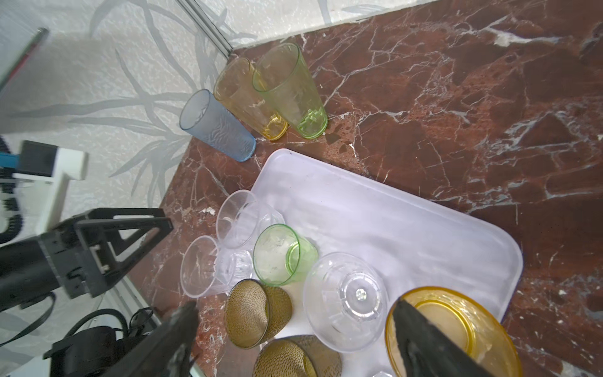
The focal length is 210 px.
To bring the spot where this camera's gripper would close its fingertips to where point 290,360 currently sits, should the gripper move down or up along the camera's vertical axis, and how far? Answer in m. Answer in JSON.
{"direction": "down", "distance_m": 0.106}

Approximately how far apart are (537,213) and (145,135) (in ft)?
2.691

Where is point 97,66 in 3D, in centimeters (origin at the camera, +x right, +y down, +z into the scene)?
(-48.0, -28.2, 51.8)

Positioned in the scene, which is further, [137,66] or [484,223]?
[137,66]

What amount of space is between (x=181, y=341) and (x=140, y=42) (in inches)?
29.45

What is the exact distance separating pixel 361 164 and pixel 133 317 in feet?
1.878

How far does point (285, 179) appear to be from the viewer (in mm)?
409

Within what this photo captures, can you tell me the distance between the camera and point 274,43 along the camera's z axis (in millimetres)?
597

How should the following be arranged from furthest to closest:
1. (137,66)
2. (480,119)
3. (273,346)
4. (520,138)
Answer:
(137,66) → (480,119) → (520,138) → (273,346)

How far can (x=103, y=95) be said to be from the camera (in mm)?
536

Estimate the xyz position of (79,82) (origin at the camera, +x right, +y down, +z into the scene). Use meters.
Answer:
(-0.506, -0.237, 0.499)

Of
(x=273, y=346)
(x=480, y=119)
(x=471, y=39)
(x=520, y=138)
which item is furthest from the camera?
(x=471, y=39)

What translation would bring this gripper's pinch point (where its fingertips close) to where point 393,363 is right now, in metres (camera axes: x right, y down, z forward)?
(0.081, 0.081, 0.078)

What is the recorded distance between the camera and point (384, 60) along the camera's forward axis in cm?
38.9

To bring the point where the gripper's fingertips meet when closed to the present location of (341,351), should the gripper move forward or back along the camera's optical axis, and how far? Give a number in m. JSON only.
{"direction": "forward", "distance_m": 0.099}

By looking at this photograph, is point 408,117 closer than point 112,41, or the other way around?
point 408,117

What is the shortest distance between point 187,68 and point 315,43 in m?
0.427

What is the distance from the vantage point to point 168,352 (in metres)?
0.074

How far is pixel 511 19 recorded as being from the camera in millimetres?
303

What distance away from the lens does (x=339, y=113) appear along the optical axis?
0.399 m

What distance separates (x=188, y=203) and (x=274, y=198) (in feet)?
0.884

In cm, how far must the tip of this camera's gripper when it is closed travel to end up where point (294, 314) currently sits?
25.2

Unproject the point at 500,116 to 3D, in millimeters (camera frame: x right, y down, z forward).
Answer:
(265, -88, 272)

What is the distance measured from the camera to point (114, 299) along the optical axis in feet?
1.852

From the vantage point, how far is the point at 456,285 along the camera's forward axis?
23.7cm

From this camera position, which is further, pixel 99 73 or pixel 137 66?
pixel 137 66

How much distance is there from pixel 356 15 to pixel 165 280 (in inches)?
28.37
